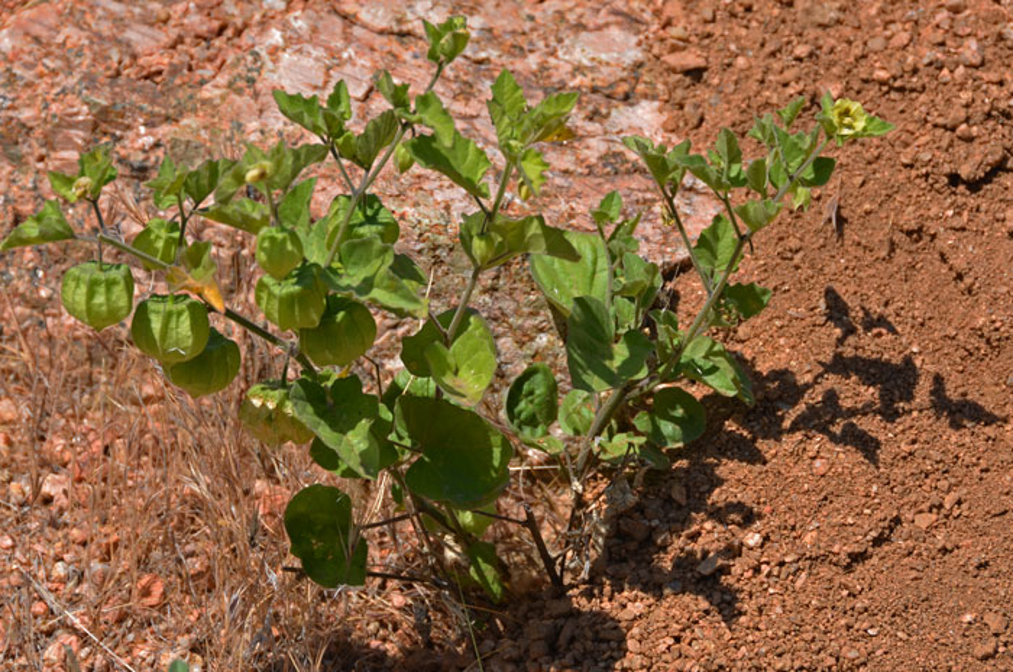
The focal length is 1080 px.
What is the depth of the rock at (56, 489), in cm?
270.5
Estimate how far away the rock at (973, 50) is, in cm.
279.9
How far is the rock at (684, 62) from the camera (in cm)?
317.4
